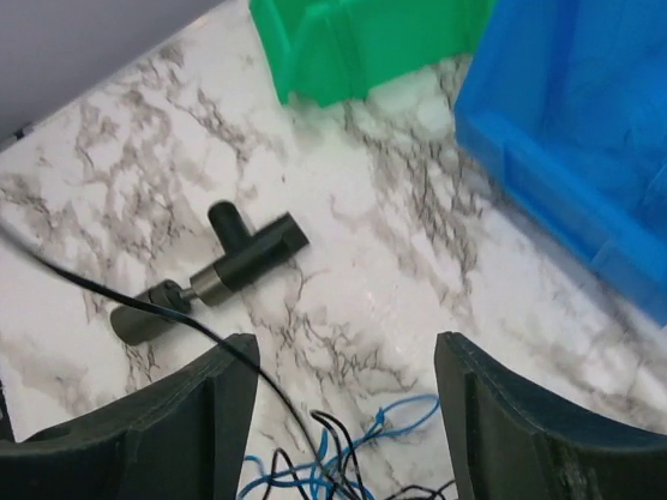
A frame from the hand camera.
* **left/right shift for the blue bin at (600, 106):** 0.16 metres to the right
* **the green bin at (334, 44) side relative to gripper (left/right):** left
